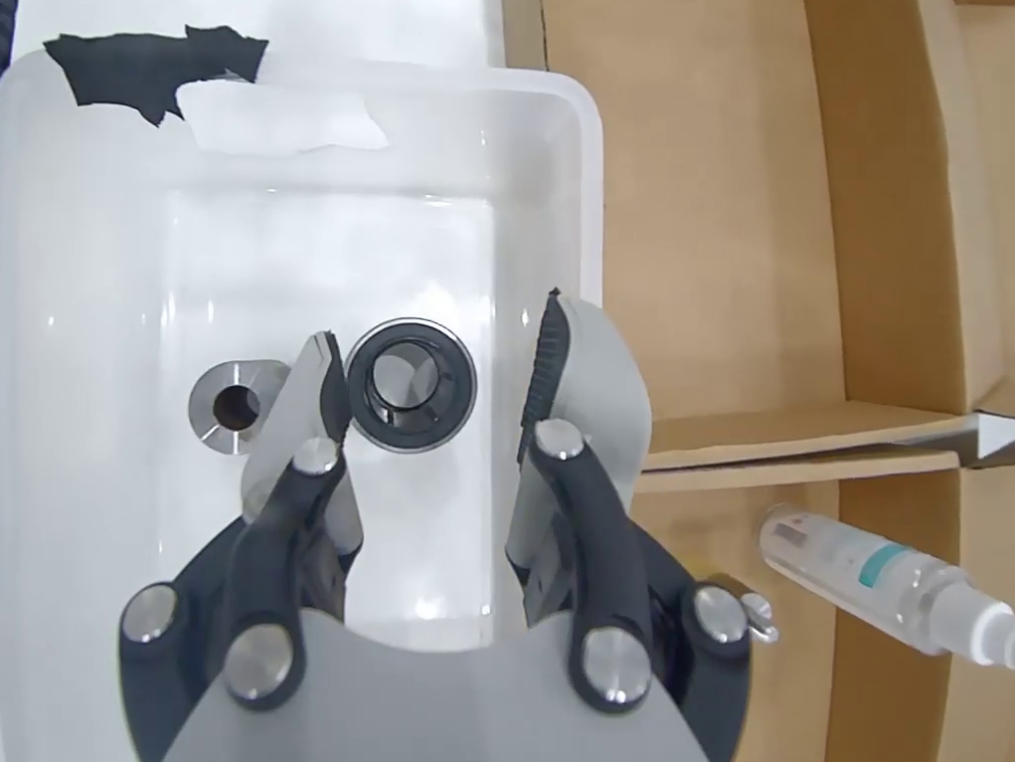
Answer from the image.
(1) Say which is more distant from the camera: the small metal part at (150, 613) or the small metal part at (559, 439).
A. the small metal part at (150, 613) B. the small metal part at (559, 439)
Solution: B
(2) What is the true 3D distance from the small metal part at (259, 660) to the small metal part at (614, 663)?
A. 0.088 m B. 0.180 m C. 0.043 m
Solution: C
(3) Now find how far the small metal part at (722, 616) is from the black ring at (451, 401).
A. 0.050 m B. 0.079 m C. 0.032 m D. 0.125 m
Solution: D
